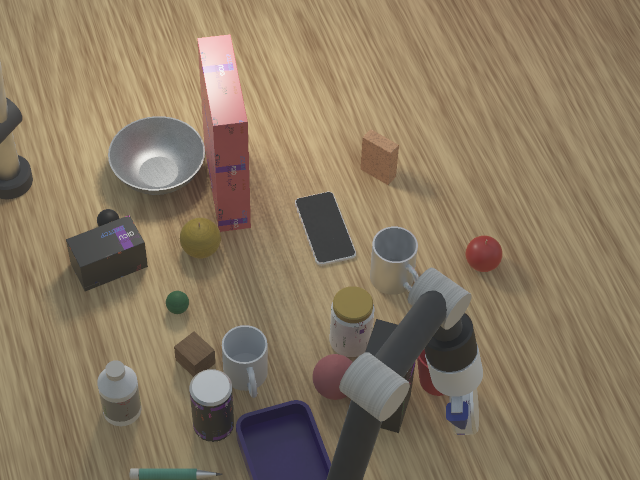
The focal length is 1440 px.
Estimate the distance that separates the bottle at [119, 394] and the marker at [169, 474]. 0.15 m.
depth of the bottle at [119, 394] 2.25 m.
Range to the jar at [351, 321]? 2.32 m.
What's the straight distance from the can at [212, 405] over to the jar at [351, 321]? 0.27 m.
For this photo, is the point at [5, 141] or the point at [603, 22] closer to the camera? The point at [5, 141].
